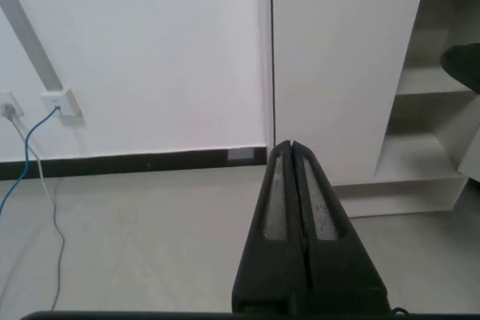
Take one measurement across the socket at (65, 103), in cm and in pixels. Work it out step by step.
True size ≈ 6.7 cm
Edge pixels: (46, 108), (76, 101)
Apparent size = √((76 - 46)² + (108 - 101)²) = 31 px
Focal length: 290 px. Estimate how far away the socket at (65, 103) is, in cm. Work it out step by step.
Distance from the camera = focal length · true size / apparent size = 290 · 6.7 / 31 = 62.7 cm
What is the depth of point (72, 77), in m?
0.642
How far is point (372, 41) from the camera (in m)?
0.424
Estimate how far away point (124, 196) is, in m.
0.732
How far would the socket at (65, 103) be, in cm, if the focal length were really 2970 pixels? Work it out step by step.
Distance from the camera = focal length · true size / apparent size = 2970 · 6.7 / 31 = 641.9 cm
